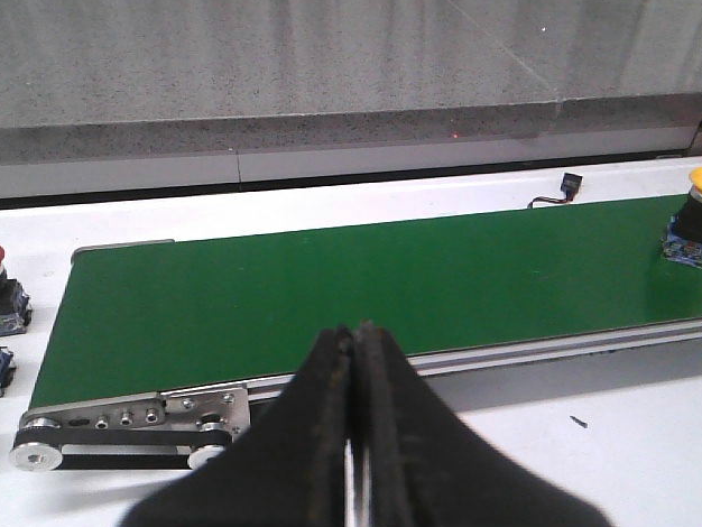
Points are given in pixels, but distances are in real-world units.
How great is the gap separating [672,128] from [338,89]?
0.431 meters

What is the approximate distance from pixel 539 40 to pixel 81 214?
0.655 m

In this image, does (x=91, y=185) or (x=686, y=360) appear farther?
(x=91, y=185)

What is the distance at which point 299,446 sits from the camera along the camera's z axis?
6.9 cm

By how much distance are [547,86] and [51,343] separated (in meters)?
0.585

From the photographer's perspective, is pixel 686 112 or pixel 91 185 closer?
pixel 91 185

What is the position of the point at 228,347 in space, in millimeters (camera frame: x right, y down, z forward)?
(-82, 56, 370)

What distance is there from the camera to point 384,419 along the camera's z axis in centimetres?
7.8

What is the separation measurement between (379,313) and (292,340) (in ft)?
0.217

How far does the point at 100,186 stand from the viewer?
0.609 m

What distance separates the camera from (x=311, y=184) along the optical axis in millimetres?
659

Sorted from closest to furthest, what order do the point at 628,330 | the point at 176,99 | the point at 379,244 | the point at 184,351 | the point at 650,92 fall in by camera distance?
the point at 184,351, the point at 628,330, the point at 379,244, the point at 176,99, the point at 650,92

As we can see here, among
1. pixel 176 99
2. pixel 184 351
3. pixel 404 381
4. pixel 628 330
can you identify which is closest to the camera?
pixel 404 381

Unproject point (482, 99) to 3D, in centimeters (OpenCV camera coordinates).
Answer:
(15.2, -18.9, 62.6)

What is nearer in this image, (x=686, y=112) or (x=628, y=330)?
(x=628, y=330)

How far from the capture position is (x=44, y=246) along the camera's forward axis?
0.551 metres

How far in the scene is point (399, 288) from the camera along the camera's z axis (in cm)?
41.8

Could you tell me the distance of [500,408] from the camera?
1.393ft

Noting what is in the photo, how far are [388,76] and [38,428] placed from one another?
1.722 feet

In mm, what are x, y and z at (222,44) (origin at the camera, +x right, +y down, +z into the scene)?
(-173, -295, 733)

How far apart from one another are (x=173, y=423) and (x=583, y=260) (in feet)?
1.083

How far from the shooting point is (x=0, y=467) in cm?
37.7

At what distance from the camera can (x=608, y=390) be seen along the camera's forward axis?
0.438 metres
